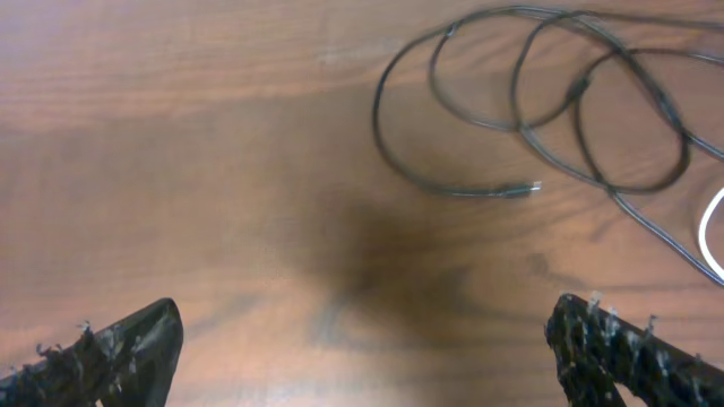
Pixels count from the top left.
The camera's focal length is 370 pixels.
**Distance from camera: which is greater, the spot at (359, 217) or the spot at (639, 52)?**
The spot at (639, 52).

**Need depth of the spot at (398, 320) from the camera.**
About 262 millimetres.

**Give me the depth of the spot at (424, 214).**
About 295 millimetres.

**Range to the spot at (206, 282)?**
About 274 millimetres.

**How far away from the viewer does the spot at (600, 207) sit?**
About 298 millimetres.

